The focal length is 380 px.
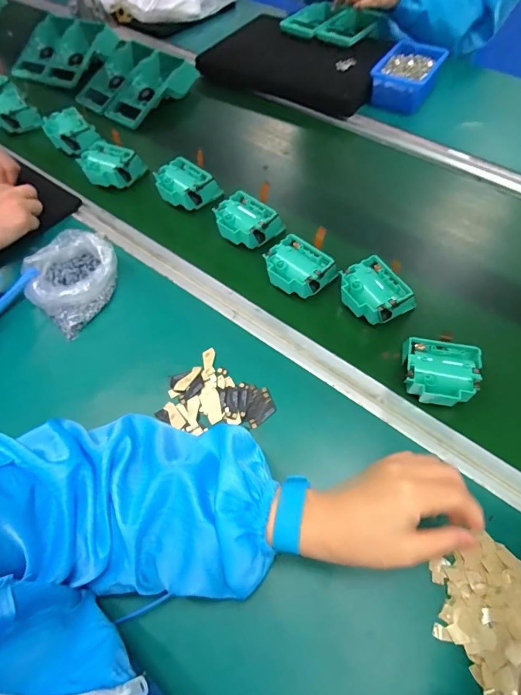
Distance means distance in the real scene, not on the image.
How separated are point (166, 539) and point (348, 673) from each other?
0.186m

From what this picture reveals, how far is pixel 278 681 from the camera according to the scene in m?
0.294

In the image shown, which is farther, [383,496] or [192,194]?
[192,194]

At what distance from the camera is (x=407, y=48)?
2.456 feet

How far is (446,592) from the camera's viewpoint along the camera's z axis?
0.999 ft

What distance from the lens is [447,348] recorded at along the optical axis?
0.392 metres

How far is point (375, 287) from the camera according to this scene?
453mm

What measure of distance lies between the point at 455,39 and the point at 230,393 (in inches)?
35.98

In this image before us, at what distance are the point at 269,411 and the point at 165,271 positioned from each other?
0.253 m

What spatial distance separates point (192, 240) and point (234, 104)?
0.357 metres

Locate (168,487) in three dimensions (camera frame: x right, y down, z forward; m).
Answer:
(-0.071, 0.111, 0.298)

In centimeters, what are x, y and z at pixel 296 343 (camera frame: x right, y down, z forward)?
(4.5, -0.3, 45.4)

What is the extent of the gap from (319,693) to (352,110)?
851mm

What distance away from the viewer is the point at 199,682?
297 mm

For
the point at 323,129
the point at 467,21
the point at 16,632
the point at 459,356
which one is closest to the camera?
the point at 16,632

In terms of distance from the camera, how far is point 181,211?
60.3 cm

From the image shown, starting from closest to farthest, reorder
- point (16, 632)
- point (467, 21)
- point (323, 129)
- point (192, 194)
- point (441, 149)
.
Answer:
point (16, 632)
point (192, 194)
point (441, 149)
point (323, 129)
point (467, 21)

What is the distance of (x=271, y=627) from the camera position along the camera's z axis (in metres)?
0.312

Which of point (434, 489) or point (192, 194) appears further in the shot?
point (192, 194)

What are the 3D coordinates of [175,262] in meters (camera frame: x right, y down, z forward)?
(-0.115, -0.114, 0.540)

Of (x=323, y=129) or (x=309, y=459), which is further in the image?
(x=323, y=129)

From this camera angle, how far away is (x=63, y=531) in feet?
0.961

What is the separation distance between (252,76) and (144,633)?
92.8cm
